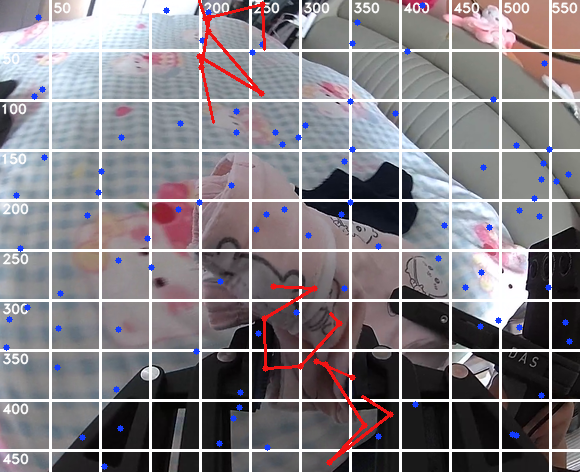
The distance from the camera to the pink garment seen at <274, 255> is 79 millimeters.
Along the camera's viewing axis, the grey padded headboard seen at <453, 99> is 599 millimeters out.
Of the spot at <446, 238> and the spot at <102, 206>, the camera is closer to the spot at <102, 206>.
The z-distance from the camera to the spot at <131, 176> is 278 millimeters.
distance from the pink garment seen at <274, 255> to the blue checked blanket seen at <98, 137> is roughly 384 millimeters
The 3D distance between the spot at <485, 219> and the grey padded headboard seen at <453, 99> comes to 426 millimeters.
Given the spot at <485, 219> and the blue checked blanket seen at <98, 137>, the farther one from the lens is the spot at <485, 219>.
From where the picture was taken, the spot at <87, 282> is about 178 millimeters away.
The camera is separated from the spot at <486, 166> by 539 millimeters.
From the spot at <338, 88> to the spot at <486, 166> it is 482 millimeters.
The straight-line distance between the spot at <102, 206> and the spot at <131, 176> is 64 millimeters.
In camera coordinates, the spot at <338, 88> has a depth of 666 millimeters.
